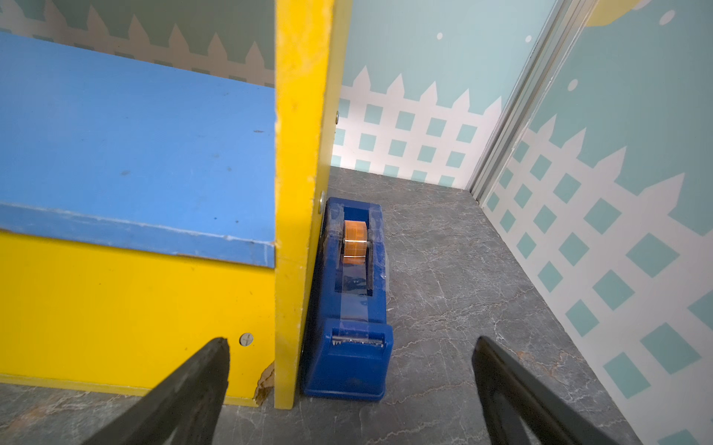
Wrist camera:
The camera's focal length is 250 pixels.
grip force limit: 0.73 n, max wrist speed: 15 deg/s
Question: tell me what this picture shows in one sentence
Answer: a gripper's view of a blue tape dispenser standing on a dark grey surface beside a yellow and blue structure, with fence-patterned walls behind.

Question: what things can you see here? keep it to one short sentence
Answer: a tape dispenser, a blue and yellow shelf-like structure, a dark grey surface, patterned walls and two dark gripper fingers.

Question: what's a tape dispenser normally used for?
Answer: holding and cutting sticky tape

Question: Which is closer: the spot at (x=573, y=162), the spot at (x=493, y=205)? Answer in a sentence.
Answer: The spot at (x=573, y=162) is in front.

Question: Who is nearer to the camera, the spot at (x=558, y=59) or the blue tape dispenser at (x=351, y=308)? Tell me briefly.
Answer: Should be the blue tape dispenser at (x=351, y=308).

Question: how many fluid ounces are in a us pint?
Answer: 16 fluid ounces

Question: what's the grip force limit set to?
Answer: 0.73 n

